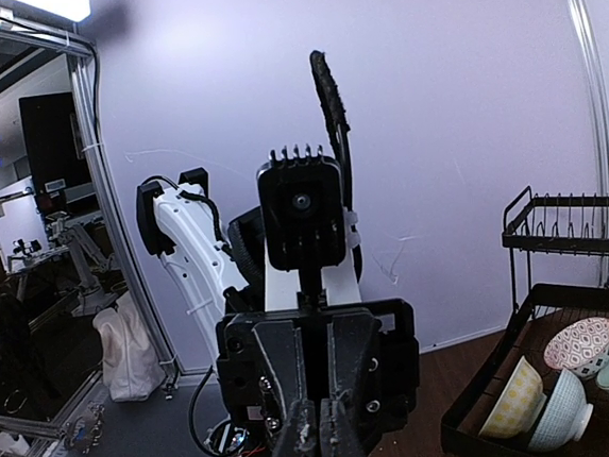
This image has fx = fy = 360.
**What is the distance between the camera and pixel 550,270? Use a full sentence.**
Pixel 550,270 is at a depth of 64.9 cm.

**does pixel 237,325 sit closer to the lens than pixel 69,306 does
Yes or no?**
yes

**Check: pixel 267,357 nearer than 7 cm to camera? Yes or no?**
no

